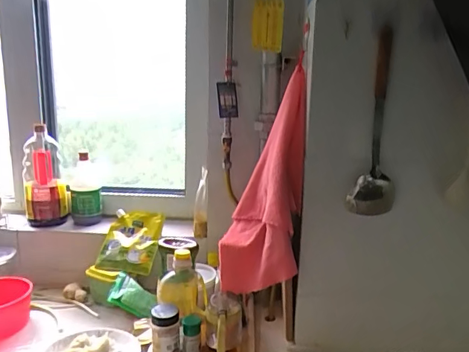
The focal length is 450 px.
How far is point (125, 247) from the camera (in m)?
1.274
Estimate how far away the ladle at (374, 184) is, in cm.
86.7
